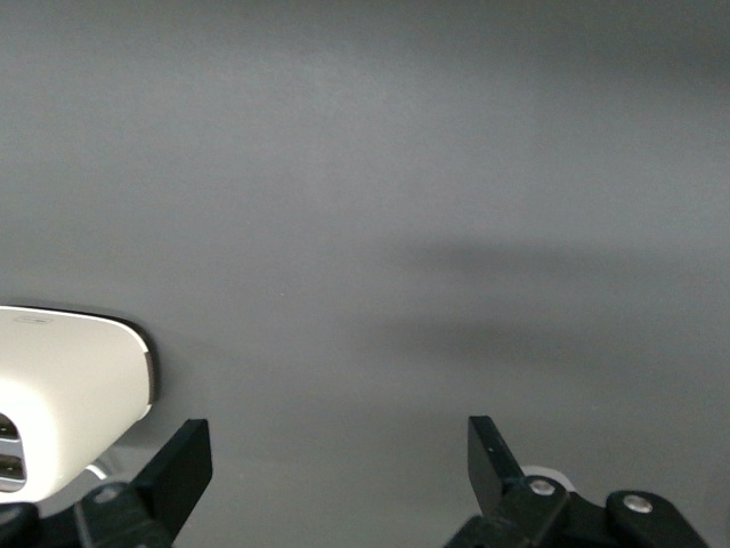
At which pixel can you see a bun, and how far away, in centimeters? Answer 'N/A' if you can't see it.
N/A
